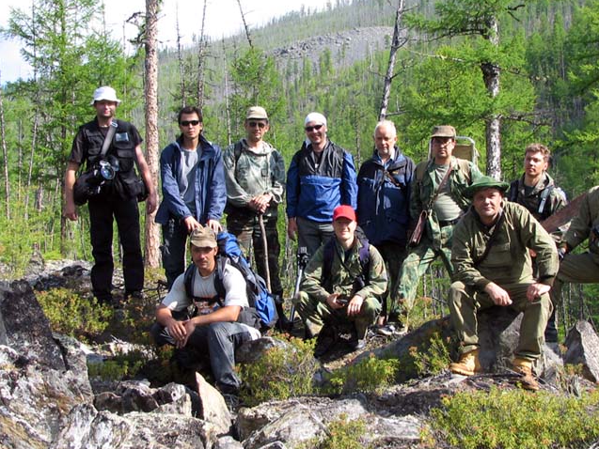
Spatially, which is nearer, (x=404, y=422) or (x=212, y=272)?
(x=404, y=422)

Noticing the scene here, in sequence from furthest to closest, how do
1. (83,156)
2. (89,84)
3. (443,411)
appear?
(89,84) > (83,156) > (443,411)

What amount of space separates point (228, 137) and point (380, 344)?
20675 mm

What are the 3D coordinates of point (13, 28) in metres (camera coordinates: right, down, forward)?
(-9.41, -6.46, 19.07)

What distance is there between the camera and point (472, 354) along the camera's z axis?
493 centimetres

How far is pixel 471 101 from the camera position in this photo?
14092 mm

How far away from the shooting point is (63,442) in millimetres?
3467

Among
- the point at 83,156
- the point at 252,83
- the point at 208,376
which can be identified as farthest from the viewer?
the point at 252,83

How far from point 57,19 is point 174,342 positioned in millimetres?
17343

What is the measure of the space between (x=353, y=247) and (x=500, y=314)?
1.60 metres

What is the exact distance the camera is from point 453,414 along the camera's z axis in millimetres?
3995

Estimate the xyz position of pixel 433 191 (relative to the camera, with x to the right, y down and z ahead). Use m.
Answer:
(1.47, -0.36, 6.26)

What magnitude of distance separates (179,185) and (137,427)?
124 inches

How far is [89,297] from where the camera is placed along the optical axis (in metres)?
7.88

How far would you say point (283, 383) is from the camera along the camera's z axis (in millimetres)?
4931

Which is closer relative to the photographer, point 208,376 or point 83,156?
point 208,376

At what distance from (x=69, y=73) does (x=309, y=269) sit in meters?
15.3

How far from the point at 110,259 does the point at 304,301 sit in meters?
2.57

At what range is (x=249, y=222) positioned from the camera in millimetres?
6829

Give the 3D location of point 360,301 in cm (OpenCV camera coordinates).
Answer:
(62, 78, 581)

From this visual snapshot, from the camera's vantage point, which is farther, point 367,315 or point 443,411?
point 367,315

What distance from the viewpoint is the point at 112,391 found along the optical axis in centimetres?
502

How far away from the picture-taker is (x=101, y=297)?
7.21 m
